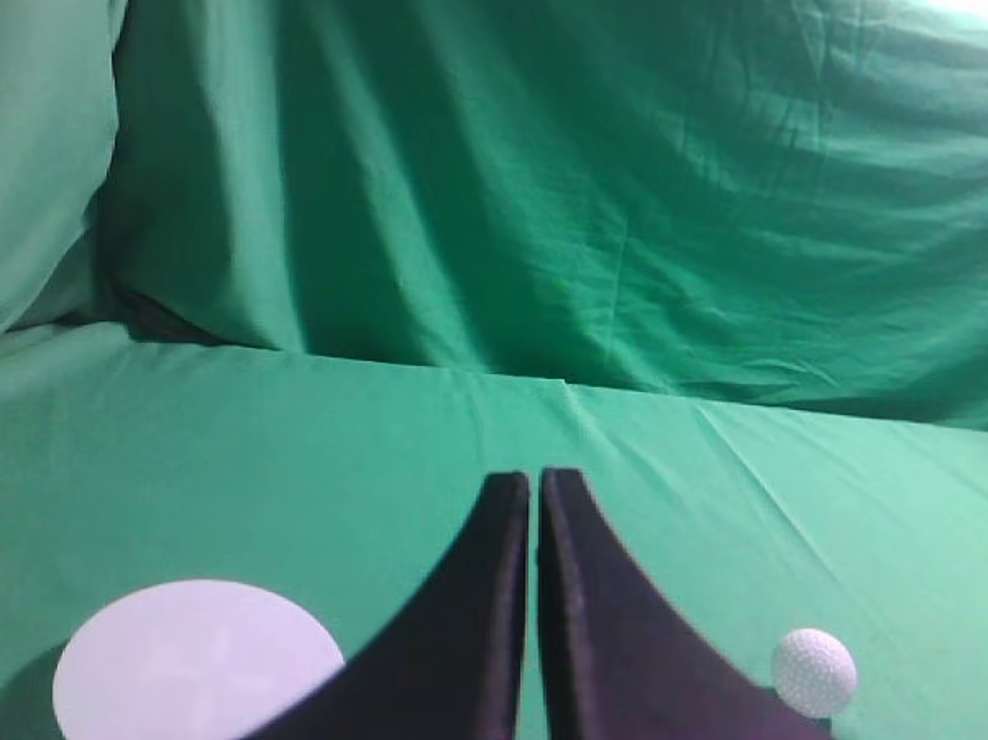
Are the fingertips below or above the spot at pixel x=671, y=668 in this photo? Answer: above
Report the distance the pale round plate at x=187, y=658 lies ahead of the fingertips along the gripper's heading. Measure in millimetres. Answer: 175 mm
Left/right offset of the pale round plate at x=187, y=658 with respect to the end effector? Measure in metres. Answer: 0.150 m to the left
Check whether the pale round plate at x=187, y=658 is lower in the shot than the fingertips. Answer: yes
